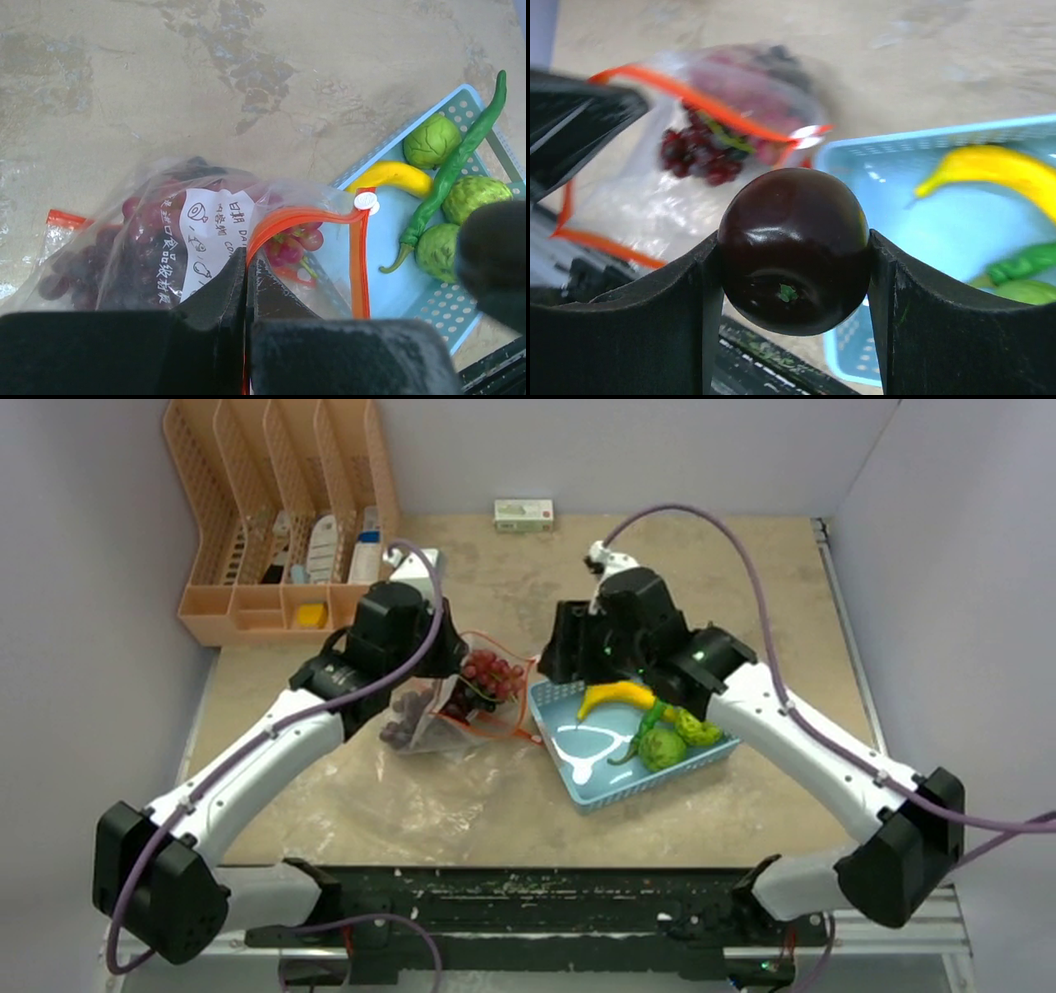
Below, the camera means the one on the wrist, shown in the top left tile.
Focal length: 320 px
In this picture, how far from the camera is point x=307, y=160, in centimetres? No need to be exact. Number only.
39
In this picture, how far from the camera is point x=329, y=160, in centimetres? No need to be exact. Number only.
40
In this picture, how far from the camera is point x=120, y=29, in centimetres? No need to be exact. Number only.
33
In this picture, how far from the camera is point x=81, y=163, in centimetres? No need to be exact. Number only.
30
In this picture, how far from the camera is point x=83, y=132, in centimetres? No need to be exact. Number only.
31
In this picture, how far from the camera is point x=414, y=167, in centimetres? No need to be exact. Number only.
42
